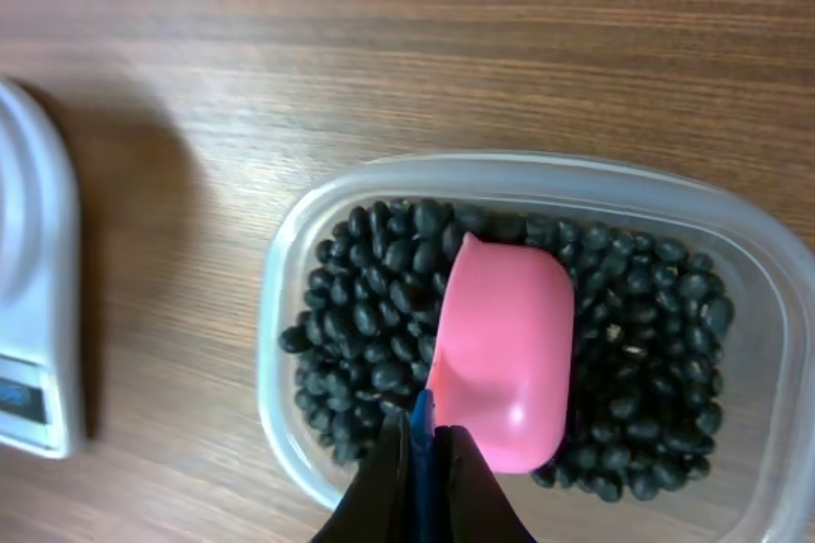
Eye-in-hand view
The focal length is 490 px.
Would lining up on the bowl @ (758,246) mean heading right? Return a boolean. True
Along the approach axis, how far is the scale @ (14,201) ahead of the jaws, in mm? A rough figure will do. 165
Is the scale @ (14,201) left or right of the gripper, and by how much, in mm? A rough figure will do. left: 210
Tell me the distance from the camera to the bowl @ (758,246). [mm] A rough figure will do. 119
